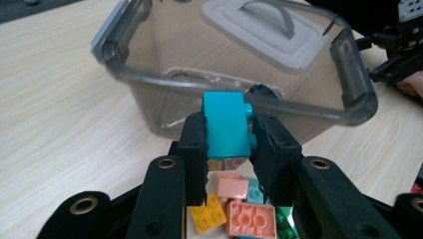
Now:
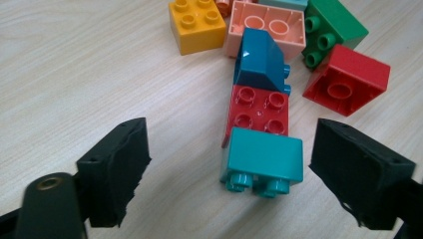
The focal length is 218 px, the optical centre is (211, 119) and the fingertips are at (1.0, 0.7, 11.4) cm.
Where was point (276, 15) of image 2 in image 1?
[258, 210]
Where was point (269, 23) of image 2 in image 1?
[254, 218]
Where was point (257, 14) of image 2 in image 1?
[246, 210]
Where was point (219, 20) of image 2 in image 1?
[223, 217]
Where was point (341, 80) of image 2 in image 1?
out of view
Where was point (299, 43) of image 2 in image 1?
[272, 237]
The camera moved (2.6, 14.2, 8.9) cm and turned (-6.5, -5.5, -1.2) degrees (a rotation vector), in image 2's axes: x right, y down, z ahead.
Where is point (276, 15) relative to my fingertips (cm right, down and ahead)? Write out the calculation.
Same point in image 1: (258, 210)
Lens distortion: small
Corrected for the turn = (258, 210) rotated by (6.5, 5.5, 1.2) degrees = (276, 185)
Parallax in y = 185 - 15 = 170 px
Pixels from centre = 185 - 119 = 66 px
Depth = (focal length * move down - pixels from centre * move ahead) / parallax = (218 * 14.2 - 66 * 8.9) / 170 = (3095.6 - 587.4) / 170 = 2508.2 / 170 = 14.8 cm
Right of the camera ~ 4.5 cm
Down from the camera ~ -7.2 cm
Offset = (right, down, depth) - fingertips = (4.5, -7.2, 14.8) - (1.0, 0.7, 11.4) = (3.5, -7.9, 3.4) cm
Between the fingers? no
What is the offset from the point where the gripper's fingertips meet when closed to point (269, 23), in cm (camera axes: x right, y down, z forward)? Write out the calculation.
Same point in image 1: (254, 218)
Lens distortion: small
Corrected for the turn = (254, 218) rotated by (6.5, 5.5, 1.2) degrees = (272, 192)
Parallax in y = 192 - 23 = 169 px
Pixels from centre = 192 - 119 = 73 px
Depth = (focal length * move down - pixels from centre * move ahead) / parallax = (218 * 14.2 - 73 * 8.9) / 169 = (3095.6 - 649.7) / 169 = 2445.9 / 169 = 14.5 cm
Right of the camera = (x - centre x) * depth / focal length = (269 - 211) * 14.5 / 218 = 3.9 cm
Down from the camera = (y - centre y) * depth / focal length = (23 - 119) * 14.5 / 218 = -6.4 cm
Offset = (right, down, depth) - fingertips = (3.9, -6.4, 14.5) - (1.0, 0.7, 11.4) = (2.9, -7.1, 3.1) cm
Between the fingers? no
